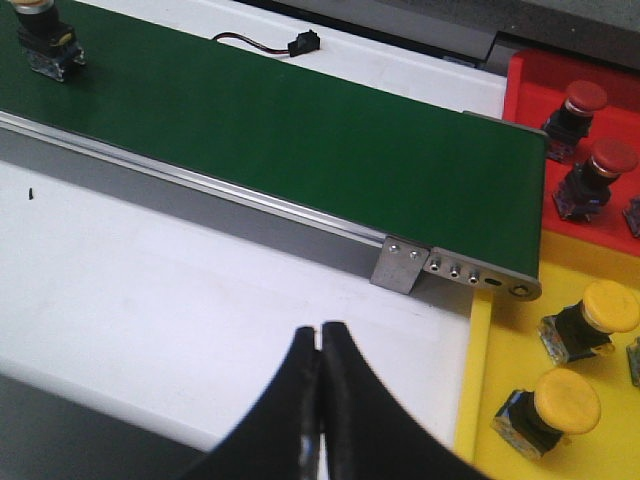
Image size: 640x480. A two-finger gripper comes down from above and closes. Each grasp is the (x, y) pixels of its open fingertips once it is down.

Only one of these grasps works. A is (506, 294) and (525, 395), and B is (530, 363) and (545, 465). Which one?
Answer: B

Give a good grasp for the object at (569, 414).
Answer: [[516, 370], [577, 458]]

